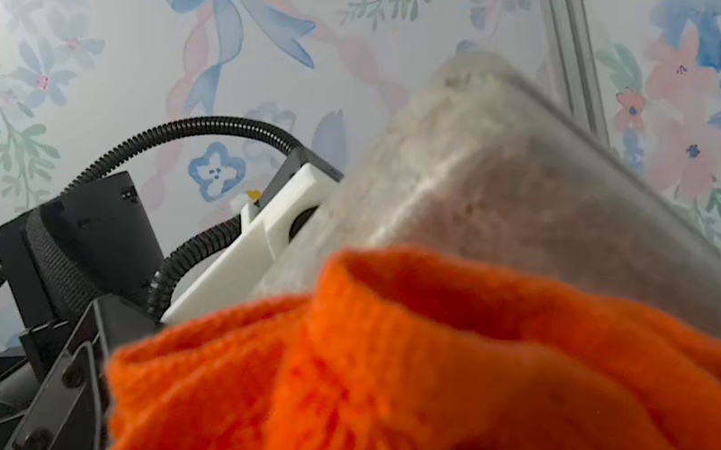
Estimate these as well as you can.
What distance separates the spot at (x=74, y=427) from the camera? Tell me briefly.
Maybe 17.4 centimetres.

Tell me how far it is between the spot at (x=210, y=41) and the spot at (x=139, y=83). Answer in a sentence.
I get 8.9 centimetres.

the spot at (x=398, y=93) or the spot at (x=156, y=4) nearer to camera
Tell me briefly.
The spot at (x=156, y=4).

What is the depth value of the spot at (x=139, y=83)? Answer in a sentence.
It's roughly 63.5 centimetres from the lens.

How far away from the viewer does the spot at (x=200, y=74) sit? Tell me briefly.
Approximately 65.4 centimetres.

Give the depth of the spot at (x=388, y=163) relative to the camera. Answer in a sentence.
It's 9.8 centimetres away.

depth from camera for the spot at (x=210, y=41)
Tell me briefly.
Approximately 65.4 centimetres.

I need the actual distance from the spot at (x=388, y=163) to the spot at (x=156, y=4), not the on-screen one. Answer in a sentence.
They're about 61.8 centimetres apart.

